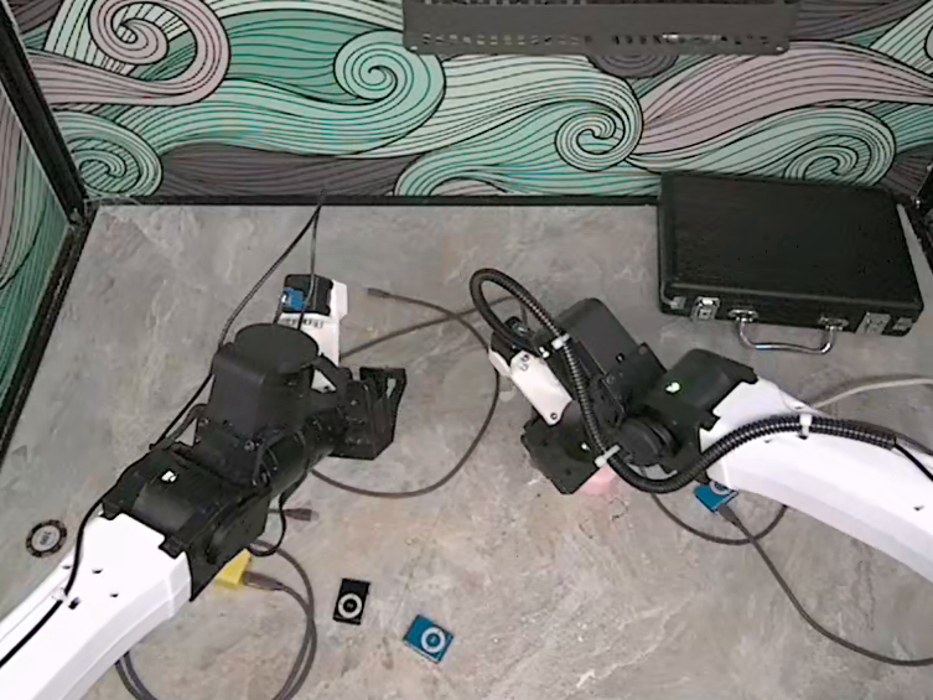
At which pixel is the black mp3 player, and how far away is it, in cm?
(353, 594), 87.7 cm
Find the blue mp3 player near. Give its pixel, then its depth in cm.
(433, 641), 84.9 cm
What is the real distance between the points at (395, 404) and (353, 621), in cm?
25.3
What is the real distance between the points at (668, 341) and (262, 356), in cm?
63.7
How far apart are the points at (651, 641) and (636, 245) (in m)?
0.52
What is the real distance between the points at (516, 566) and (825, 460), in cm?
45.1
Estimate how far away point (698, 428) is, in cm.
58.3
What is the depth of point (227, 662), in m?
0.85
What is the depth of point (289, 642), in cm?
86.2
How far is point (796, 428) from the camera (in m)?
0.56
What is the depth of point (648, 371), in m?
0.67
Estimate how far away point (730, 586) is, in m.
0.89
